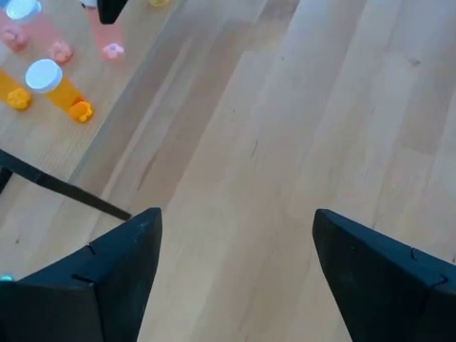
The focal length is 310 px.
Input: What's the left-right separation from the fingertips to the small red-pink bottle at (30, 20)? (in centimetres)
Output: Left 16.1 cm.
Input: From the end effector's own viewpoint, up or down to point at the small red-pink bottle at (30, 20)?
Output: Up.
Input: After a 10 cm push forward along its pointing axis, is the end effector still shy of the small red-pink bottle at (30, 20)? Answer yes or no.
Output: Yes.
